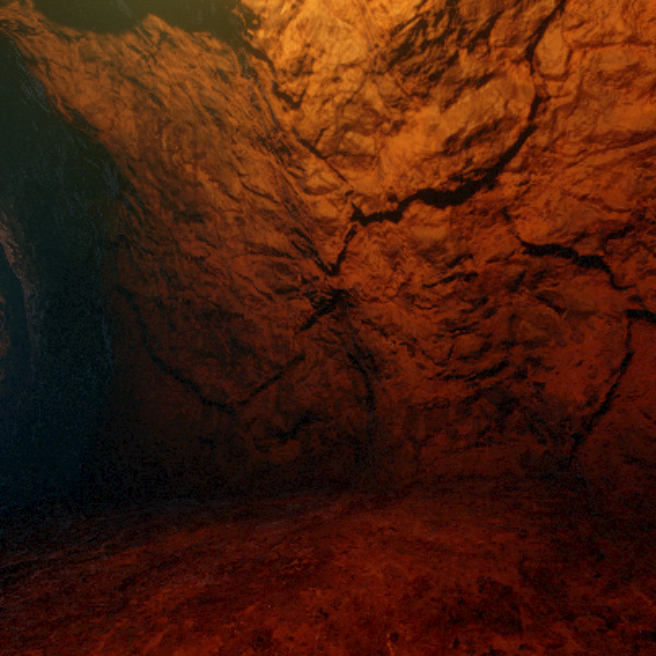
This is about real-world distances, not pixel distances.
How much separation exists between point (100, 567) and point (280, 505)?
4.82 ft

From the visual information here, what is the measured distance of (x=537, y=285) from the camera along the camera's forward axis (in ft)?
13.1

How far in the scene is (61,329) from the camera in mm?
7439

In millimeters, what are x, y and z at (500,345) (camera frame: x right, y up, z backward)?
(1340, -172, -4184)

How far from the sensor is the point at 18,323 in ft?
29.2

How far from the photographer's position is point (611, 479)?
325 cm

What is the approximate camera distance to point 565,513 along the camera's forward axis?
120 inches

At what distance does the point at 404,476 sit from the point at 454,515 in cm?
101

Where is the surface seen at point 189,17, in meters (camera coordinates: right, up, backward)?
(-1.11, 2.40, -4.43)

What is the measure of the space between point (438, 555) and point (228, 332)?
12.0 feet

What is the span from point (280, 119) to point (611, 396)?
312 centimetres

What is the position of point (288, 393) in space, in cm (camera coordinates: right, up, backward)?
(-40, -67, -511)

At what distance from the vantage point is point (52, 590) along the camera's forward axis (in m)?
2.88

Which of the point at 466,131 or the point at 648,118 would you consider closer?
the point at 648,118

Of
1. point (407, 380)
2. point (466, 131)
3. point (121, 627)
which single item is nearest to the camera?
point (121, 627)

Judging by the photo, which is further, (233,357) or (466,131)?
(233,357)

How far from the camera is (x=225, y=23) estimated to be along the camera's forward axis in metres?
4.26

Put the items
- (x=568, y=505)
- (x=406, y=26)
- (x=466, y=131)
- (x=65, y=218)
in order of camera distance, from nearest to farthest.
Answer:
(x=568, y=505) < (x=406, y=26) < (x=466, y=131) < (x=65, y=218)

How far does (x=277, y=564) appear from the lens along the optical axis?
2.81 meters

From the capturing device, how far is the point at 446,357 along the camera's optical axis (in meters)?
4.21

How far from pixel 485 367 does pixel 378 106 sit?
2.13 meters

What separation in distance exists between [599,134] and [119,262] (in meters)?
5.01

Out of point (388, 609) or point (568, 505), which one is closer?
point (388, 609)
